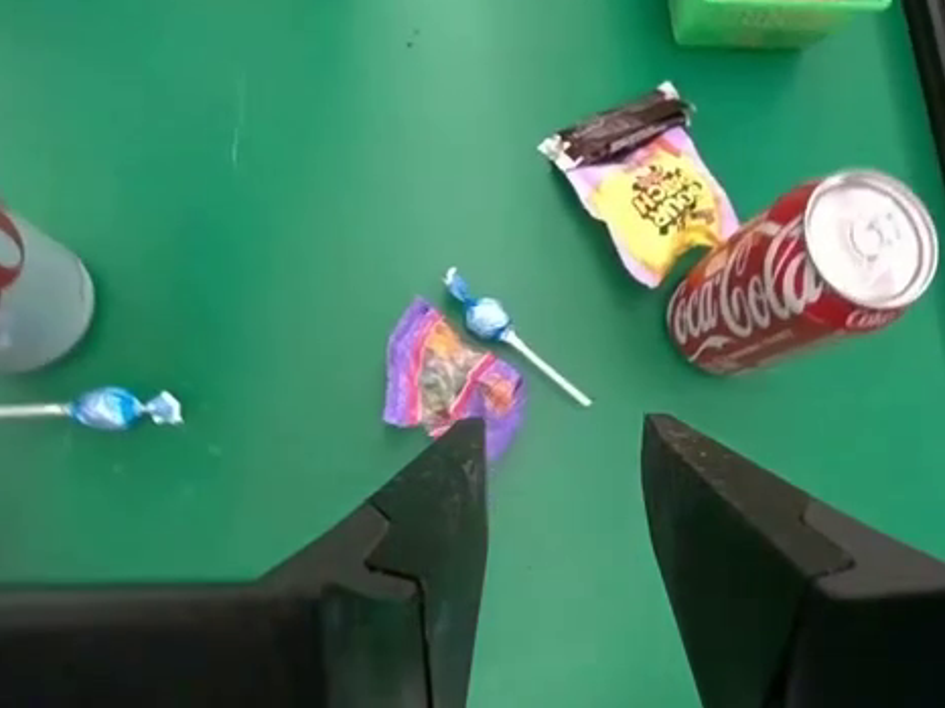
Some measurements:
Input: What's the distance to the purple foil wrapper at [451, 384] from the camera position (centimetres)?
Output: 31.9 cm.
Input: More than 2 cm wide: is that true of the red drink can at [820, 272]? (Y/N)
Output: Y.
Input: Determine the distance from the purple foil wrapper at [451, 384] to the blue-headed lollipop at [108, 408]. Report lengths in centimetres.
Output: 15.4 cm.
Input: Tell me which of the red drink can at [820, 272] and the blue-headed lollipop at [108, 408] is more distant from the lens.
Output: The blue-headed lollipop.
